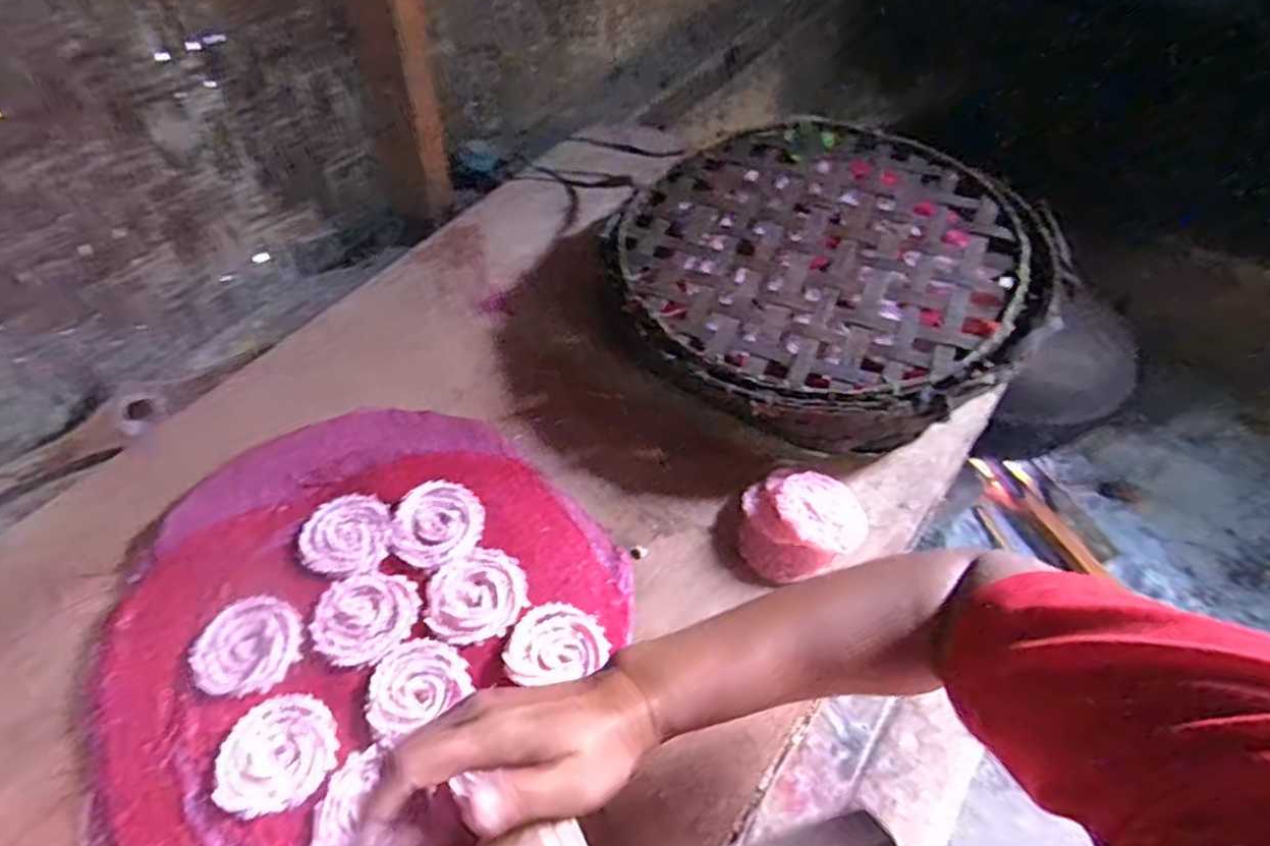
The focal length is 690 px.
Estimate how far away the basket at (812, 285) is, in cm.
69.5
